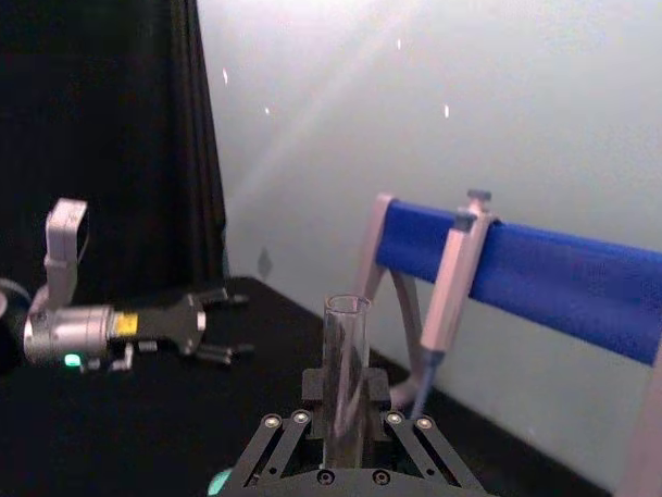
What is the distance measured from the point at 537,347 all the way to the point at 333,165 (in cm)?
40.5

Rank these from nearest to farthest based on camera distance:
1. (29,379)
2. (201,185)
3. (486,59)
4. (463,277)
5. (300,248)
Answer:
(463,277)
(486,59)
(29,379)
(300,248)
(201,185)

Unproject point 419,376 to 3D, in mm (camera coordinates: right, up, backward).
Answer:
(115, -168, -563)

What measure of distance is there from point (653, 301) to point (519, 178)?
21.2cm

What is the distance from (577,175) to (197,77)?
89.8 centimetres

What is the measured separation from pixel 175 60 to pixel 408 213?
83.3cm

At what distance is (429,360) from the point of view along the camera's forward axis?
363 mm

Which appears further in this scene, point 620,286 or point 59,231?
point 59,231

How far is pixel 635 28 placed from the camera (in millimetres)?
343

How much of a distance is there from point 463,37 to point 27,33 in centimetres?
85.8

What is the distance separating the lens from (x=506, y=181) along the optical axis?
45.8 cm

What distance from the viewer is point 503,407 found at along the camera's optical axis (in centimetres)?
50.5

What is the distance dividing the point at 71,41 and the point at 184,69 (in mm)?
232

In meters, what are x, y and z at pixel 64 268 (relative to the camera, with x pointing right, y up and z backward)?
(-0.238, -0.017, -0.375)

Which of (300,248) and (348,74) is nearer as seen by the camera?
(348,74)

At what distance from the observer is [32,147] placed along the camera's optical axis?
870 millimetres

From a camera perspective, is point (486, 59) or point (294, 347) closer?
point (486, 59)

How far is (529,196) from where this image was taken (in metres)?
0.44

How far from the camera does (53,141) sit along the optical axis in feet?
2.92

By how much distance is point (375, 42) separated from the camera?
574 mm

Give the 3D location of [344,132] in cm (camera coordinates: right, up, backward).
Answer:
(2.0, 18.0, -66.1)

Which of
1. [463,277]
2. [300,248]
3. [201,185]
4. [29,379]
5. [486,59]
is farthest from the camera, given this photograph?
[201,185]

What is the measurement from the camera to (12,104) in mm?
839
